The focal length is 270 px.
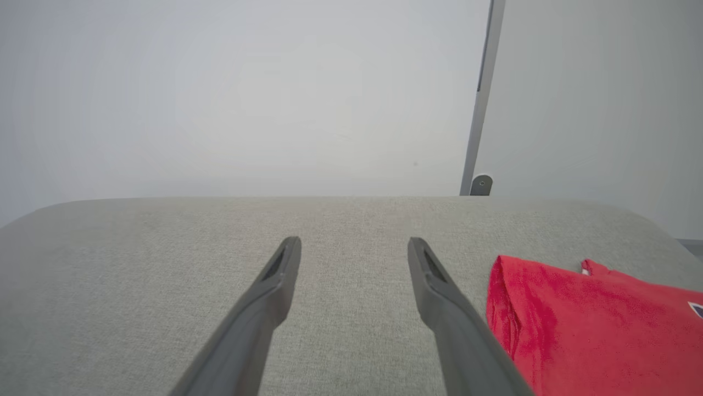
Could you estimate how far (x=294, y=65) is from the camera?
1.622 feet

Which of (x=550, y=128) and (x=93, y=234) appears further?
(x=550, y=128)

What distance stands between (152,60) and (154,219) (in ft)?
1.161

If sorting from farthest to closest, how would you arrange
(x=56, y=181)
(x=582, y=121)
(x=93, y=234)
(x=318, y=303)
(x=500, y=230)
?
1. (x=56, y=181)
2. (x=582, y=121)
3. (x=93, y=234)
4. (x=500, y=230)
5. (x=318, y=303)

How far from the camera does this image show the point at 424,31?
431 millimetres

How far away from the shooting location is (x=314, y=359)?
20.3 centimetres

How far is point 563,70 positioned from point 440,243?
0.430 meters

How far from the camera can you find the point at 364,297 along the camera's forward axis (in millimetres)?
243

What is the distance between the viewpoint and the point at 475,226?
0.315 metres

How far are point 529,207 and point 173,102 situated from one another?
0.697 metres

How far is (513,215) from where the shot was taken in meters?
0.330

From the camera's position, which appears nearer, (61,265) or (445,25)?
(61,265)

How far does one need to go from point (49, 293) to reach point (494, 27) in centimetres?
70.4

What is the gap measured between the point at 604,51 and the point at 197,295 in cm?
69.9

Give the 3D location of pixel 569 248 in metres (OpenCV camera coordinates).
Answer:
(0.227, 0.032, 0.275)

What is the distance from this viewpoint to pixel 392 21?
0.430 metres

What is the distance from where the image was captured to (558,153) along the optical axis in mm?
548

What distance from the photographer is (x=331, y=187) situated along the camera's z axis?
63.7 centimetres

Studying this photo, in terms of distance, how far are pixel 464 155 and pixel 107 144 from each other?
85.6 centimetres

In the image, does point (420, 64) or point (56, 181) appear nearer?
point (420, 64)

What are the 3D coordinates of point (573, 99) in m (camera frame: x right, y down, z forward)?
(0.411, -0.219, 0.485)

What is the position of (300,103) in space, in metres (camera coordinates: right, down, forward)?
(-0.101, -0.227, 0.535)

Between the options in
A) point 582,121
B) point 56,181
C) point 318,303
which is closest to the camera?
point 318,303
